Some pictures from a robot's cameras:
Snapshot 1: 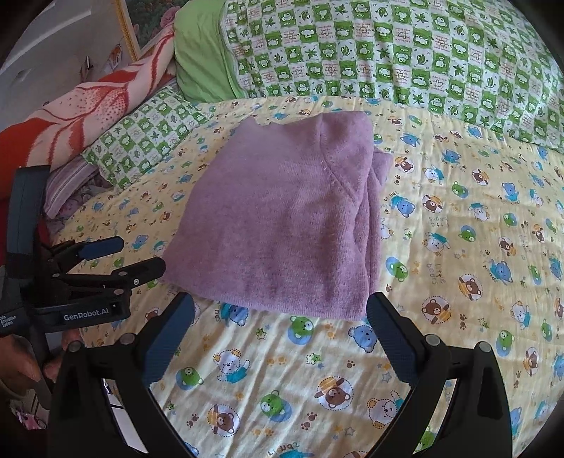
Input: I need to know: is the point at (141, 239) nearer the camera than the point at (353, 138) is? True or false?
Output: false
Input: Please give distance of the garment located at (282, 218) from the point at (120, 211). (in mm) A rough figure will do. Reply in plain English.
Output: The Euclidean distance from the garment located at (282, 218) to the point at (120, 211) measures 429 mm.
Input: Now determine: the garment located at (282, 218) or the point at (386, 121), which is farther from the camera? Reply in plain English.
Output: Between the garment located at (282, 218) and the point at (386, 121), the greater distance from the camera belongs to the point at (386, 121).
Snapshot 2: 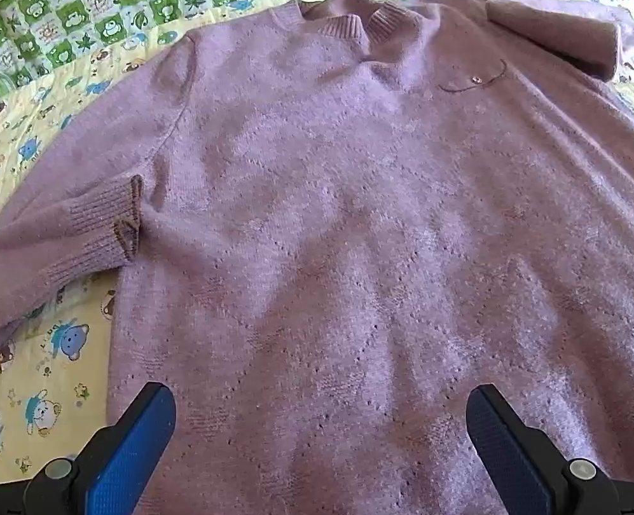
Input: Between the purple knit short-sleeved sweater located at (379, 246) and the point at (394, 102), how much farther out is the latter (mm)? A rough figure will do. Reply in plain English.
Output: In this image, the point at (394, 102) is behind the purple knit short-sleeved sweater located at (379, 246) by roughly 84 mm.
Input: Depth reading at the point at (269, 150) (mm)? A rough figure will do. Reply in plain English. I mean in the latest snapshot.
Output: The distance between the lens and the point at (269, 150) is 294 mm.
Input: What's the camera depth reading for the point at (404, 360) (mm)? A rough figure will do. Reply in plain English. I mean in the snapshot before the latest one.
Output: The z-distance from the camera to the point at (404, 360) is 64 mm.
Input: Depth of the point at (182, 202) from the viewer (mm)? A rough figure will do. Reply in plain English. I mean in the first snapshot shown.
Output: Along the camera's viewing axis, the point at (182, 202) is 359 mm out.
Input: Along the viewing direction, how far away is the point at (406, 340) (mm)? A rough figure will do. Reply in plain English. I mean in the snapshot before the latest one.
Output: From the look of it, the point at (406, 340) is 66 mm from the camera.
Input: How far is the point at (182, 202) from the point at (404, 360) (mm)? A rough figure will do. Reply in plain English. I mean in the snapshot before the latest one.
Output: Going straight from the point at (182, 202) to the point at (404, 360) covers 385 mm.
